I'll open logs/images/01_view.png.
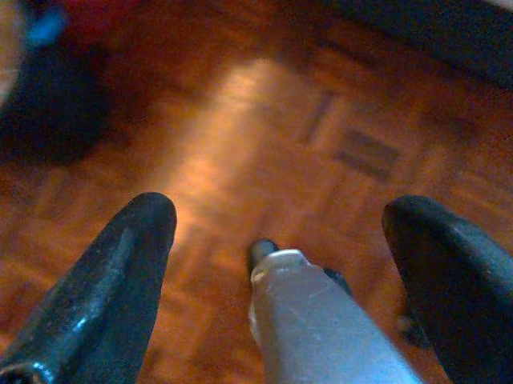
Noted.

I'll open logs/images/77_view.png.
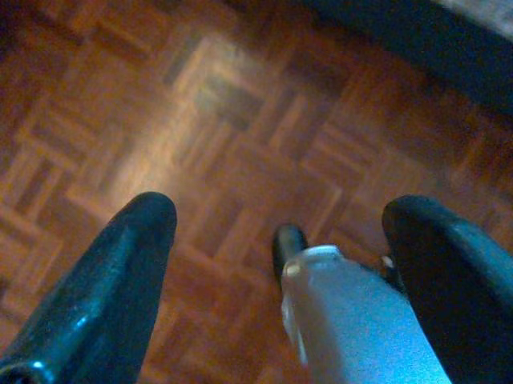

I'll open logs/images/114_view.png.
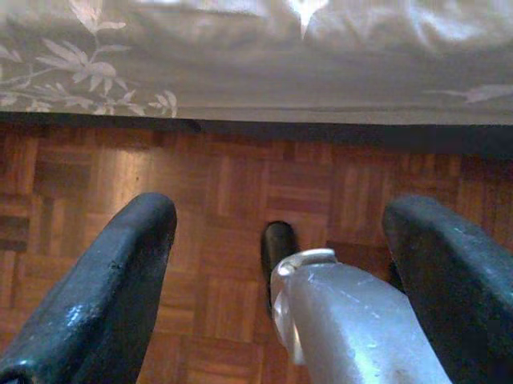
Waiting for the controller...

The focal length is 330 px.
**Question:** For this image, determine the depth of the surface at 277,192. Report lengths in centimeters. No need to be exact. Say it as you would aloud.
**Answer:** Sixty-five centimetres.

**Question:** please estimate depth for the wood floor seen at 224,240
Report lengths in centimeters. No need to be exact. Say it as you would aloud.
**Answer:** Sixty-six centimetres.

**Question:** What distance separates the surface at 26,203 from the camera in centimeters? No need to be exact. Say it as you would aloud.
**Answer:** Sixty-eight centimetres.

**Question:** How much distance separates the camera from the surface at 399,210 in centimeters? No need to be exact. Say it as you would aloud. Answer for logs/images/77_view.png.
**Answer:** Nine centimetres.

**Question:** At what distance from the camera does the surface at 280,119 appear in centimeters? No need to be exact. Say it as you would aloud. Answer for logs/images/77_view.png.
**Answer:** Sixty-four centimetres.

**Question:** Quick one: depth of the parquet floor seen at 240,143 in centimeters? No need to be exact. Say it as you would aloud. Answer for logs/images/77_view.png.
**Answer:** Sixty-four centimetres.

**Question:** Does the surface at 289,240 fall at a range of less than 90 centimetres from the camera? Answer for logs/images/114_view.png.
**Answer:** Yes.

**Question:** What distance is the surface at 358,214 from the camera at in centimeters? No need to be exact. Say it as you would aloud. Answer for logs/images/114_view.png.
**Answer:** Sixty-five centimetres.

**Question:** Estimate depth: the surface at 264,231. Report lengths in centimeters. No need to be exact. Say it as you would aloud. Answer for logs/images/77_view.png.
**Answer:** Sixty-four centimetres.

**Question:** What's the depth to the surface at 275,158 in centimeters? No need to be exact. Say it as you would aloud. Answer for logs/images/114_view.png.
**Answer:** Sixty-five centimetres.

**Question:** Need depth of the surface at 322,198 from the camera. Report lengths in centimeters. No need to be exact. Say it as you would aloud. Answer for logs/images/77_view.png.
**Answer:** Sixty-four centimetres.

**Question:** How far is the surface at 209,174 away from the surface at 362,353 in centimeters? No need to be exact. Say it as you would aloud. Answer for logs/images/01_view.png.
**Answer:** Fifty-five centimetres.

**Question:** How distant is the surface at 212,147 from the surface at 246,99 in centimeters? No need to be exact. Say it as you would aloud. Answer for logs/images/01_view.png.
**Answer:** Twelve centimetres.

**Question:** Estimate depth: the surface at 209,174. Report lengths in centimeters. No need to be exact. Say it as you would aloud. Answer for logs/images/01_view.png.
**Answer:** Sixty-six centimetres.

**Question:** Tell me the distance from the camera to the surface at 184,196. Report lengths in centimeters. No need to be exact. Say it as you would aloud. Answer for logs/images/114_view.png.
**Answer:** Sixty-six centimetres.

